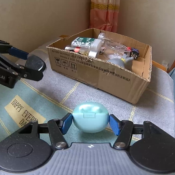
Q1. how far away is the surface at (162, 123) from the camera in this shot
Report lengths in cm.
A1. 17.7 cm

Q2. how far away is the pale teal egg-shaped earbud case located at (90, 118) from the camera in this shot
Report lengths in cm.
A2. 12.6 cm

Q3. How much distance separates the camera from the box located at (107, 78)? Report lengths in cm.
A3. 19.7 cm

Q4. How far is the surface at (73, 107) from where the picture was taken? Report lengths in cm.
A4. 20.5 cm

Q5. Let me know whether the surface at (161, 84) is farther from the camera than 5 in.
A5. Yes

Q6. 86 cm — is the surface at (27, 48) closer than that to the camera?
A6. Yes

